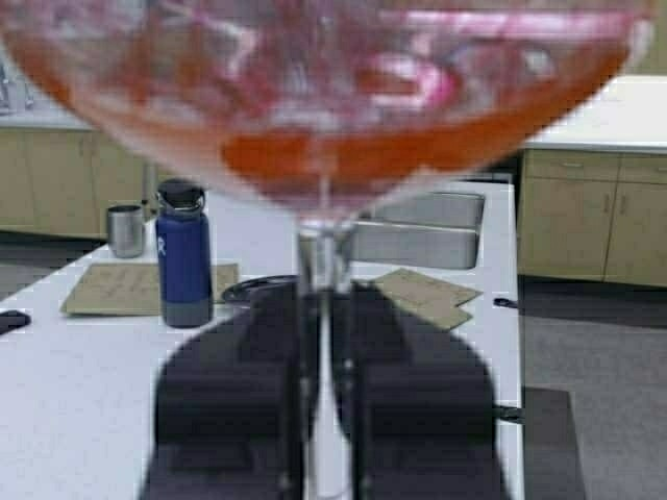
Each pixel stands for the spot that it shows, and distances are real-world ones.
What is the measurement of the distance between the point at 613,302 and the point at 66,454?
304.0 centimetres

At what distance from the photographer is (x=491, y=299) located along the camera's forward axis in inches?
49.05

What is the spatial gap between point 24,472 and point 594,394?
2.229 metres

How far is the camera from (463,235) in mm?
1649

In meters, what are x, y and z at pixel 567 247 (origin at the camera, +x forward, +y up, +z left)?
(3.359, 0.109, -1.131)

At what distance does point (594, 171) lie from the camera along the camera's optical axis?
3.206m

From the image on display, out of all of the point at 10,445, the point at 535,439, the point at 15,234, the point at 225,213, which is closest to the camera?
the point at 10,445

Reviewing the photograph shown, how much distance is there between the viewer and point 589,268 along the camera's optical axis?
3.373 m

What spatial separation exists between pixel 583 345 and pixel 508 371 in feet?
6.904

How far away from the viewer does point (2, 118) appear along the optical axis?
12.140 ft

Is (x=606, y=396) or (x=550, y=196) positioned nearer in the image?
(x=606, y=396)

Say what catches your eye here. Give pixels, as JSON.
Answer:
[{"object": "wine glass", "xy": [323, 125]}]

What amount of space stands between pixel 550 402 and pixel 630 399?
29.5cm

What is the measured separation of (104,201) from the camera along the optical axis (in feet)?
11.886

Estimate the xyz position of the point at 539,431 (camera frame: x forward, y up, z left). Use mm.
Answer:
(2333, -549, -691)

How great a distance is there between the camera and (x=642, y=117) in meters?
3.304

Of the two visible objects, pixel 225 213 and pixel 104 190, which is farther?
pixel 104 190

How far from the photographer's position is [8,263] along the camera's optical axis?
12.178 feet
